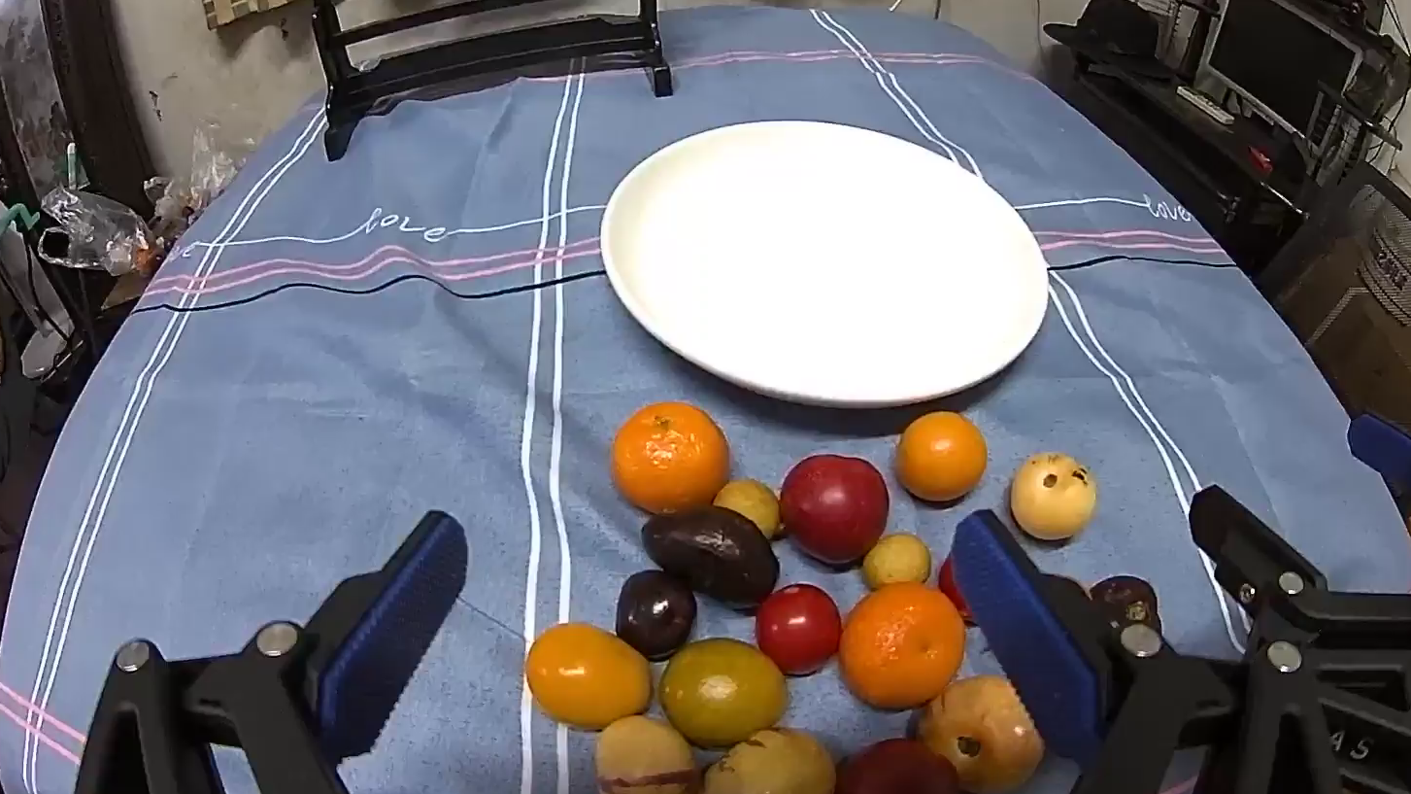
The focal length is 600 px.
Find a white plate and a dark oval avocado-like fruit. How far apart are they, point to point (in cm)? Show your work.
White plate: at (818, 262), depth: about 34.5 cm
Dark oval avocado-like fruit: at (710, 548), depth: about 18.9 cm
Offset across the image: about 13.1 cm
Depth offset = 34.5 - 18.9 = 15.6 cm
Total distance = sqrt(offset across the image^2 + depth offset^2) = sqrt(13.1^2 + 15.6^2) = 20.4 cm
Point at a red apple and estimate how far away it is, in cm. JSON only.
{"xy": [834, 500], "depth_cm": 20.6}
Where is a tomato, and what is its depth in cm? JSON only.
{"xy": [796, 618], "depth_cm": 18.2}
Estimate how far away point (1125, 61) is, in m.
0.927
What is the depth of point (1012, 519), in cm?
22.8
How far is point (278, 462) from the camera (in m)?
0.245
